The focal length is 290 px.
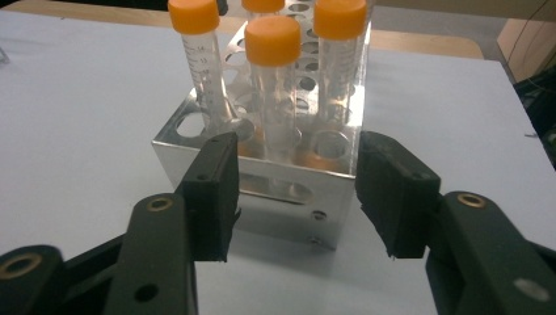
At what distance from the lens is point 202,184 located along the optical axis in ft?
0.247

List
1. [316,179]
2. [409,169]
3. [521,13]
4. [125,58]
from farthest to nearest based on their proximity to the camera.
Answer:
[521,13] > [125,58] > [316,179] > [409,169]

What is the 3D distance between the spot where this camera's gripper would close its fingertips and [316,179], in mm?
21

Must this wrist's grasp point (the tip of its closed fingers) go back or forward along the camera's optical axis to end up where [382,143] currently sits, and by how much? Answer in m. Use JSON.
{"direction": "back", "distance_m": 0.021}

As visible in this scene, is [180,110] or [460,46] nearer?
[180,110]

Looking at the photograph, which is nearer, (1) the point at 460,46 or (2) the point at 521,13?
(1) the point at 460,46

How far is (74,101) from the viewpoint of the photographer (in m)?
0.290

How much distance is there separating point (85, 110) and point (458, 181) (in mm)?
338

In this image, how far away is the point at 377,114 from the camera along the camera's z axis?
0.268 metres

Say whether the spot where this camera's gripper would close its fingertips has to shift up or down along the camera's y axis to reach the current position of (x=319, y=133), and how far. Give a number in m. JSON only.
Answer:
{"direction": "up", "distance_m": 0.019}

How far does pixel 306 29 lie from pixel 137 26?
300 millimetres

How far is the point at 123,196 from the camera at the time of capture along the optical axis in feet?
0.688

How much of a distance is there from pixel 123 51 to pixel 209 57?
288 mm

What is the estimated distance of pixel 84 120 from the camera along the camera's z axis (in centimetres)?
27.0

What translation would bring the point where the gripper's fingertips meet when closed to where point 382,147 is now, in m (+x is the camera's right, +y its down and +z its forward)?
(0.024, -0.010, -0.024)

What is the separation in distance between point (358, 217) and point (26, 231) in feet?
0.739

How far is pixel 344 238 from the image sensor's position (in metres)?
0.184

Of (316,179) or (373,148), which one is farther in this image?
(316,179)

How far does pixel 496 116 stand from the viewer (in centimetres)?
26.4

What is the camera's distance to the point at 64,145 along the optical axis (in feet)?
0.812

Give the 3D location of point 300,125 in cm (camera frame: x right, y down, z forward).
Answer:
(1.2, -1.7, 14.8)

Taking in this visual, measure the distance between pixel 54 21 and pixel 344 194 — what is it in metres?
0.514

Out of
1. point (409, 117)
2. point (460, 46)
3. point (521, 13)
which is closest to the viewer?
point (409, 117)

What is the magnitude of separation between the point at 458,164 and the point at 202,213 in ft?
0.725

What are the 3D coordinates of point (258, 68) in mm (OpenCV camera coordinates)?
(-7, -35, 112)

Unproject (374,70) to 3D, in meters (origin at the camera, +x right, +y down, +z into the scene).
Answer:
(0.109, -0.098, 0.320)

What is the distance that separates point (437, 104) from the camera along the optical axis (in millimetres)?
278
